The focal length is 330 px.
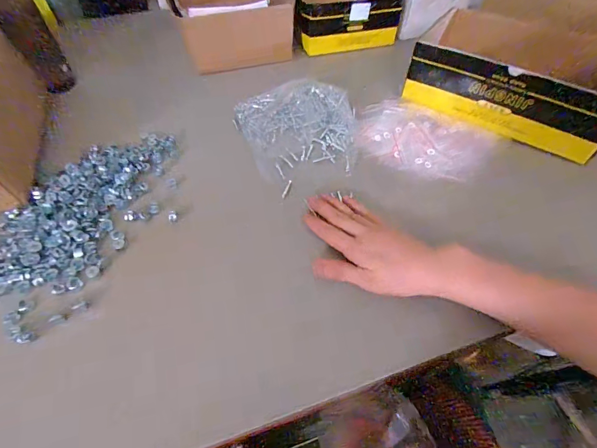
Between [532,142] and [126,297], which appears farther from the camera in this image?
[532,142]

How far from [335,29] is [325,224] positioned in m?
0.476

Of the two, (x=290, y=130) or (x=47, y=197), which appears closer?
(x=47, y=197)

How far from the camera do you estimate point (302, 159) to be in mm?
505

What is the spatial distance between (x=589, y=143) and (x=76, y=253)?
69.4 centimetres

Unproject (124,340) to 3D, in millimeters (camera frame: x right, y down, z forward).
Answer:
(-211, 141, 398)

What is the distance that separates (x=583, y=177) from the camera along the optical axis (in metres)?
0.487

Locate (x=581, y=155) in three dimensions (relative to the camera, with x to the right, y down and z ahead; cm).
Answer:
(41.0, -9.9, 47.5)

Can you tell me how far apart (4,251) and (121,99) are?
38.4 cm

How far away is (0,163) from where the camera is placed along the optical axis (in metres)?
0.416

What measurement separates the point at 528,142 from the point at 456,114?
0.115 meters

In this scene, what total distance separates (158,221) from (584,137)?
0.604m

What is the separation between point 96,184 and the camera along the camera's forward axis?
1.479 feet

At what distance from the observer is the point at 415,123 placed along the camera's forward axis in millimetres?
519

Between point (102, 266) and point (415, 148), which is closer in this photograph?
point (102, 266)

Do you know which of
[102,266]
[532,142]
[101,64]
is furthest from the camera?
[101,64]

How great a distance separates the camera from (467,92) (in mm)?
518

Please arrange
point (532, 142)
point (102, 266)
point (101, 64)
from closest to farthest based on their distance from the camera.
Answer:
point (102, 266) → point (532, 142) → point (101, 64)

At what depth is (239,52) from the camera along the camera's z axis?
26.44 inches

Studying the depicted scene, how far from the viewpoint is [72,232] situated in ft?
1.331

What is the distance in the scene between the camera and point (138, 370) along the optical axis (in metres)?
0.402

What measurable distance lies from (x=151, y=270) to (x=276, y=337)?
20.4 centimetres

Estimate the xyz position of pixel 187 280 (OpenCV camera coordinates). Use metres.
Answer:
(-0.156, 0.080, 0.460)
